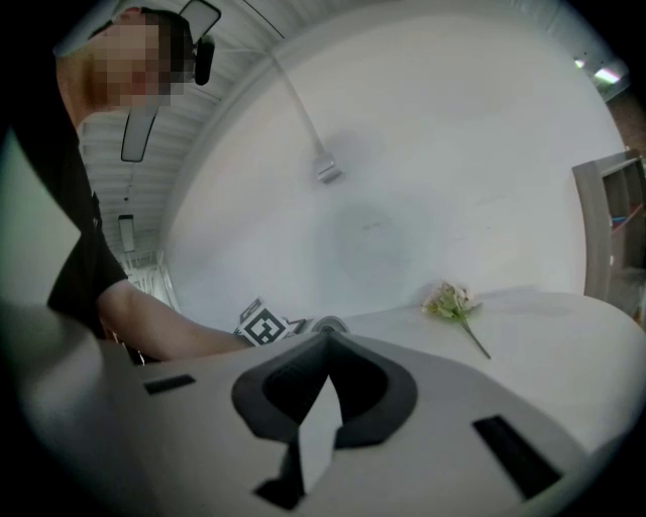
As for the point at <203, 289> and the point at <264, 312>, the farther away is the point at <203, 289>.
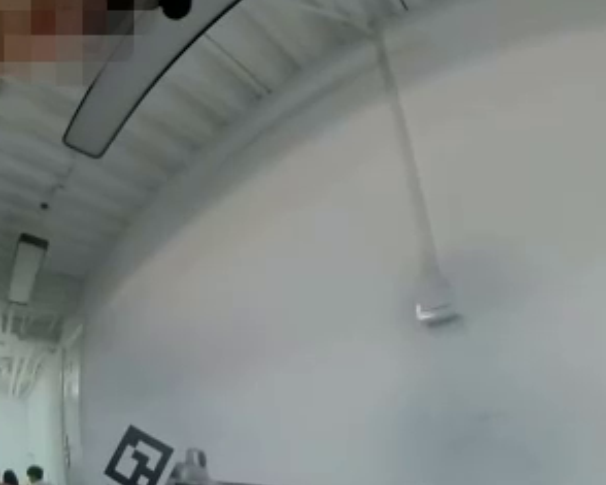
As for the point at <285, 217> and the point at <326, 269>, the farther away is the point at <285, 217>.
